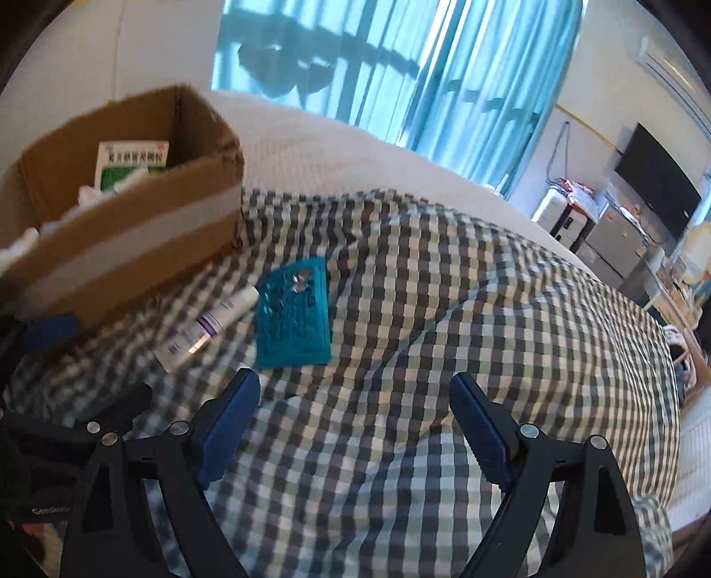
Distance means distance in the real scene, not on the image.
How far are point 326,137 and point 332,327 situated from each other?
0.336m

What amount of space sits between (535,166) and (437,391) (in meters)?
1.862

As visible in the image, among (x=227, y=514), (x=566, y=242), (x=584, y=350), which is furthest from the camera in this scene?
(x=566, y=242)

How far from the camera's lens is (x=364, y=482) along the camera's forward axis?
15.8 cm

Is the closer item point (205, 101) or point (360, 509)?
point (360, 509)

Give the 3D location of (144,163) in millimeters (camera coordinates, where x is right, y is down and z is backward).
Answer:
(-234, -150, -209)

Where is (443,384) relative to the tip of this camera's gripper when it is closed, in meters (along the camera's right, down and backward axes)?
(0.063, 0.026, -0.056)

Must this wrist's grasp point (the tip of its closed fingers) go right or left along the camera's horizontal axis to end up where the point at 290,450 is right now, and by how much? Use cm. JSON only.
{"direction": "left", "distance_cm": 4.7}

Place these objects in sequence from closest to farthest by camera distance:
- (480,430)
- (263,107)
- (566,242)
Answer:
1. (480,430)
2. (263,107)
3. (566,242)

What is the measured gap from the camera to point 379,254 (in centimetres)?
22.5

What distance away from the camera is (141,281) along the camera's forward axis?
0.596 ft

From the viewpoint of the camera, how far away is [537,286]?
20.6cm

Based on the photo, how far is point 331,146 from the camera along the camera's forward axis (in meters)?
0.371

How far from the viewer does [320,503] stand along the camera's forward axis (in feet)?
0.478

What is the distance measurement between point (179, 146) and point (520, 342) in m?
0.439

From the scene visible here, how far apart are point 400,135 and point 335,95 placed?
2.764ft

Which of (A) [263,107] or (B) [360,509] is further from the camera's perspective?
(A) [263,107]

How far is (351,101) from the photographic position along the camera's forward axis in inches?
43.90

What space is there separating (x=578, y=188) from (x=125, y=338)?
1862 mm

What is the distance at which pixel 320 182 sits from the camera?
0.307 meters

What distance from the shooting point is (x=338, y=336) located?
8.46 inches

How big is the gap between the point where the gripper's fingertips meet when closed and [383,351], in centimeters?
8.6

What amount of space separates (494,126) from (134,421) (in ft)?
6.856

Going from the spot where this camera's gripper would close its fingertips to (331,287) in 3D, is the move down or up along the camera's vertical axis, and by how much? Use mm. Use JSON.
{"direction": "up", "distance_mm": 46}

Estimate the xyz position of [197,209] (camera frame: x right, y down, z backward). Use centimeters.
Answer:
(-12.2, -6.9, -18.0)

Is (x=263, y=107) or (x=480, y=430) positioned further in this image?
(x=263, y=107)

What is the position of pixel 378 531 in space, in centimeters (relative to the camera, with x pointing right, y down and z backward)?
(1.4, 14.1, -12.0)
